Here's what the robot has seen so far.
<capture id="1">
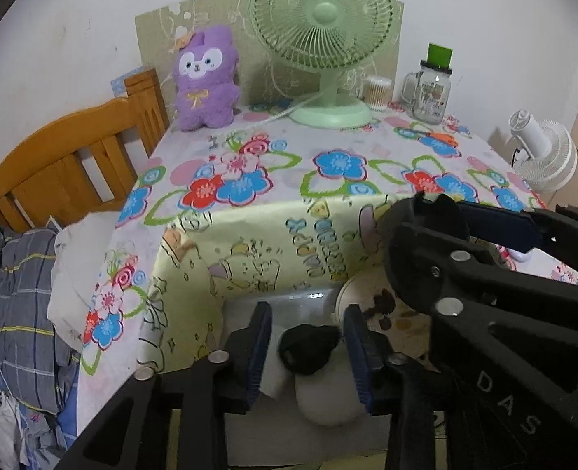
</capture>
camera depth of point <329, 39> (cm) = 27.8
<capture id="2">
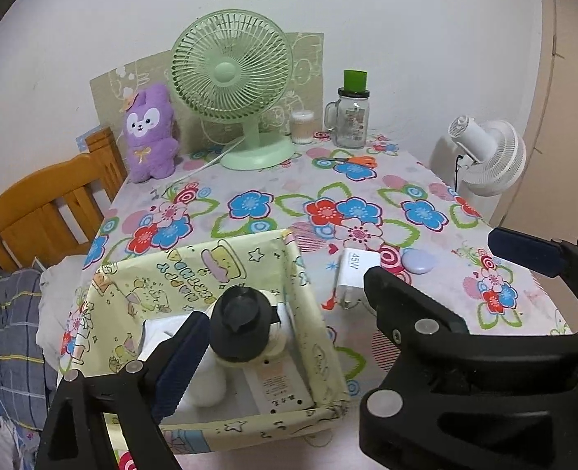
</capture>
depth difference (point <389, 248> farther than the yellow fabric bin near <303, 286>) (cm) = 15.1
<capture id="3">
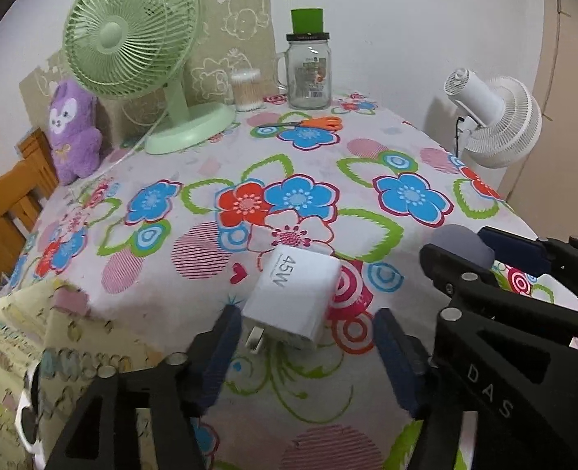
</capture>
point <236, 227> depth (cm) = 22.2
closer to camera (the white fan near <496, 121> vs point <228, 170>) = point <228, 170>
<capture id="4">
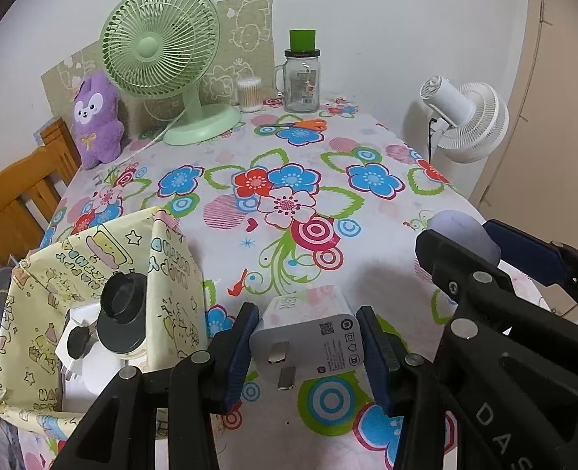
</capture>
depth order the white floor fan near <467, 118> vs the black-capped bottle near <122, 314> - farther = white floor fan
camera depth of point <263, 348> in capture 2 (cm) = 19.4
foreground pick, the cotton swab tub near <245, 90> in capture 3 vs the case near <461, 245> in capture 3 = case
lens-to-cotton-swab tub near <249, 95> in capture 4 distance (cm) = 49.7
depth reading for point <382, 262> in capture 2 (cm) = 30.6
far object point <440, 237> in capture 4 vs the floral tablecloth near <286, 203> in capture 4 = floral tablecloth near <286, 203> in capture 4
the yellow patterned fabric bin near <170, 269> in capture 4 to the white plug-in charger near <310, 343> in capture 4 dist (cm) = 10.4
